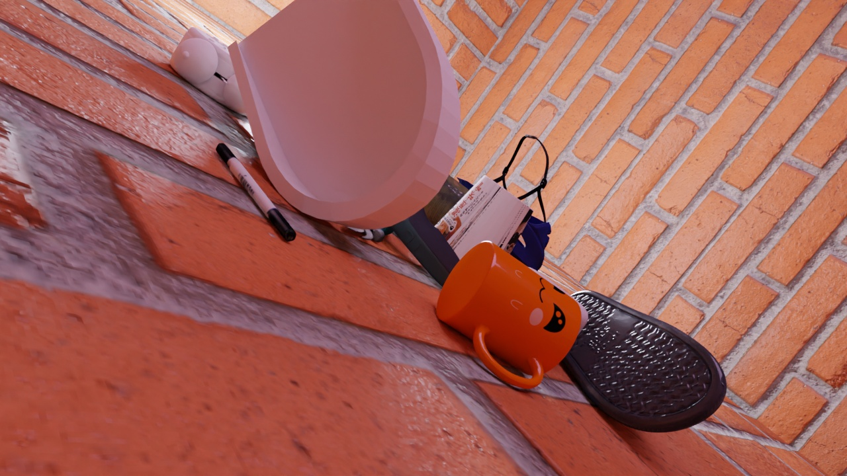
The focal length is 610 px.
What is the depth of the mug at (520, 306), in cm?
50.3
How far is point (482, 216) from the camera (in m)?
0.798
